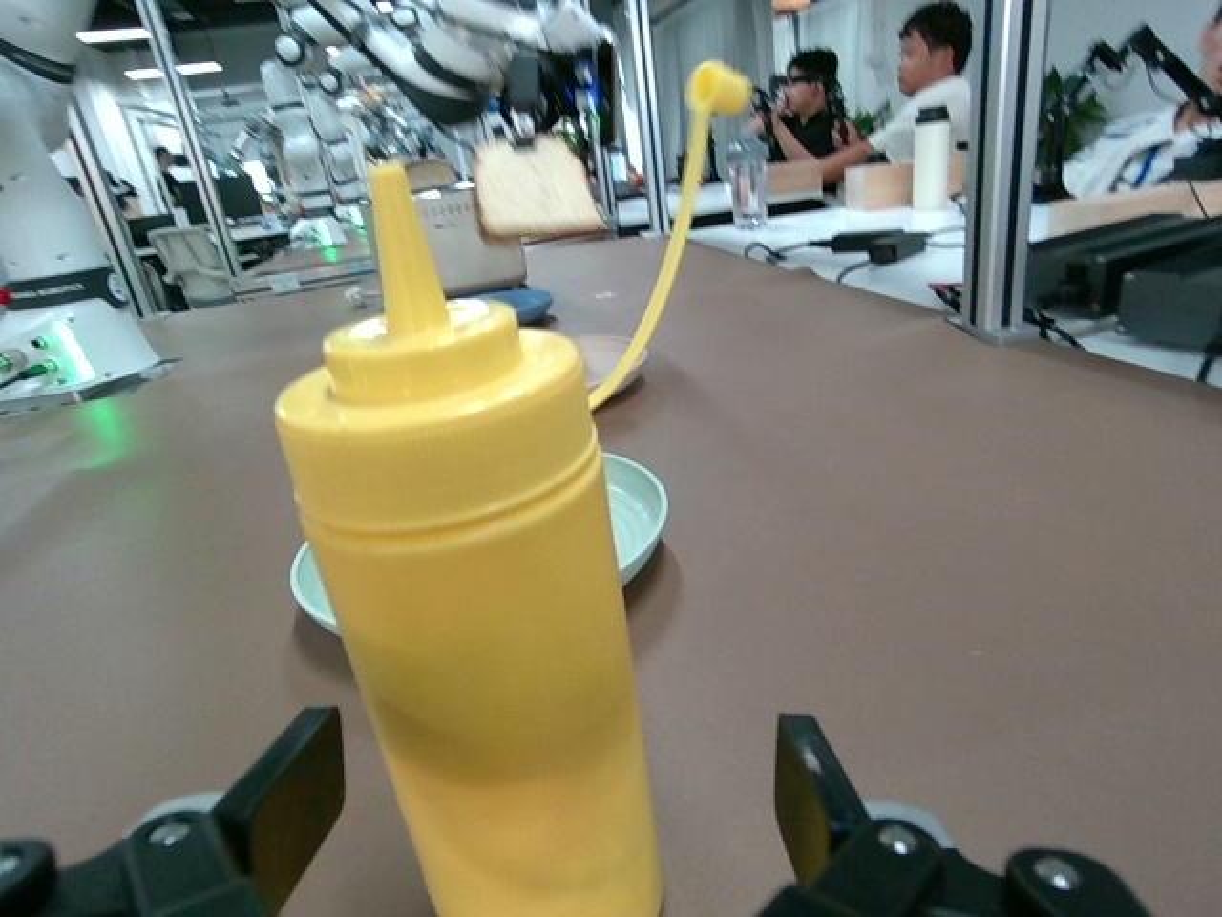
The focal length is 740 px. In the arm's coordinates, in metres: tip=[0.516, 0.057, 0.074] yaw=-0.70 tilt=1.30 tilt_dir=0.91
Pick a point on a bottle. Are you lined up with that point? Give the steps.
Bottle: pixel (478, 631)
Where the gripper would land, going straight down: (567, 730)
Error right in the image ~ -0.007 m
Error up in the image ~ -0.021 m, ignoring height (the point only appears above the landing spot because of the viewpoint)
Image right, in the arm's axes = (cos(yaw), sin(yaw)) = (cos(-0.70), sin(-0.70)) = (0.765, -0.644)
Image up, in the arm's axes = (-sin(yaw), cos(yaw)) = (0.644, 0.765)
Move = error right * image right + error up * image up = -0.007 * (0.765, -0.644) + (-0.021) * (0.644, 0.765) = (-0.019, -0.012) m
New position = tip + move = (0.516, 0.057) + (-0.019, -0.012) = (0.497, 0.045) m
Length of the move = sqrt((-0.019)**2 + (-0.012)**2) = 0.022 m
Lined up (within 0.02 m)? 0.022 >= 0.02, so no
